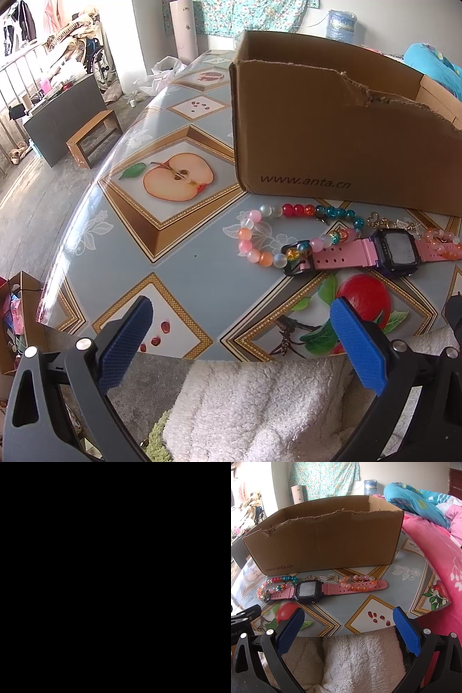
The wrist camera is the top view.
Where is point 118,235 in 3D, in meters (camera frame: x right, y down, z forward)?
(-0.097, 0.003, 0.171)

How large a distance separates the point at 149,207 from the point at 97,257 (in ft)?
0.209

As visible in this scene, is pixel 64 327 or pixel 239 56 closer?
pixel 239 56

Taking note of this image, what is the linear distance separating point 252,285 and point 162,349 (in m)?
0.077

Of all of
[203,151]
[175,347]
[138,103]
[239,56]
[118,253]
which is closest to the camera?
[239,56]

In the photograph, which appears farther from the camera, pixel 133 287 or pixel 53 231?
pixel 53 231

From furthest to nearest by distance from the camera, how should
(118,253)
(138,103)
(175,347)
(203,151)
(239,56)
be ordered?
(138,103) > (203,151) > (118,253) > (175,347) > (239,56)

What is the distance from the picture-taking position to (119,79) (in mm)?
1445

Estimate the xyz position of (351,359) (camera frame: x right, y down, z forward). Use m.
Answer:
(0.053, 0.056, 0.073)

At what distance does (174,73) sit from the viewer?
4.469 feet

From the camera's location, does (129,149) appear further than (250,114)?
Yes

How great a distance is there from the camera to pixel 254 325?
0.133 meters

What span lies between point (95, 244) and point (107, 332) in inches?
4.80

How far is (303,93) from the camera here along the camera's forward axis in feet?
0.332

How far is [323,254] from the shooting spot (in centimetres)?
14.6

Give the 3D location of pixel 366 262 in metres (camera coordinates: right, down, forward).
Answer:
(0.101, 0.023, 0.140)

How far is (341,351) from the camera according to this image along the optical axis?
0.392 feet

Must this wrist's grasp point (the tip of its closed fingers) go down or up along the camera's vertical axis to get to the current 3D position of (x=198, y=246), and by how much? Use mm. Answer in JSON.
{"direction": "up", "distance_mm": 28}

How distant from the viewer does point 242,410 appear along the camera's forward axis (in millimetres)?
114

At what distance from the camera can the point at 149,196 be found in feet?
0.629

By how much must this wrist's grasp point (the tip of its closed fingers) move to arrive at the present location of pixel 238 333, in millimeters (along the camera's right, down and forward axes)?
(0, 26, 2)

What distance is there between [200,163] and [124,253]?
0.114 m

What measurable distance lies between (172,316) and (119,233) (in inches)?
3.45

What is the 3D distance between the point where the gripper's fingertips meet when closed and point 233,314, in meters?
0.018

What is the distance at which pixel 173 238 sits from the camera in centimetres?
16.9

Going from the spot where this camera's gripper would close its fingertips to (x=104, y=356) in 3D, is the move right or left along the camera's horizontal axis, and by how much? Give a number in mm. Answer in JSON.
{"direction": "left", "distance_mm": 50}

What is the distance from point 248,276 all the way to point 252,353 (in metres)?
0.054
